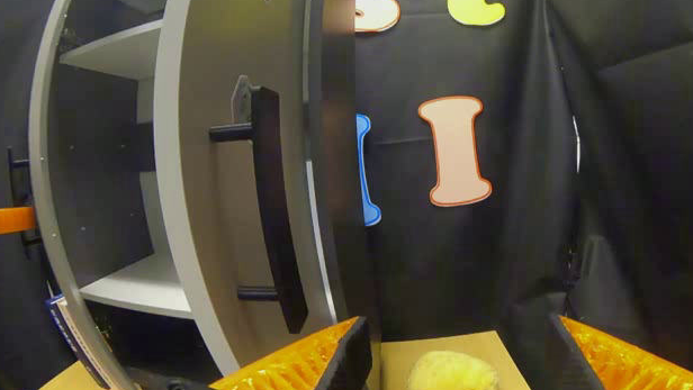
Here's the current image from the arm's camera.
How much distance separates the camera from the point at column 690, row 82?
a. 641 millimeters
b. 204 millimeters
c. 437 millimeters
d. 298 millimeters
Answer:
d
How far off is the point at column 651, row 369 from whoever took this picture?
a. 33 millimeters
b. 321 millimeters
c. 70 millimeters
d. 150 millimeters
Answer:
c
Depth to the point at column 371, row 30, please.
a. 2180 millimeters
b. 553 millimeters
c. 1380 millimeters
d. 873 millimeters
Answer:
d
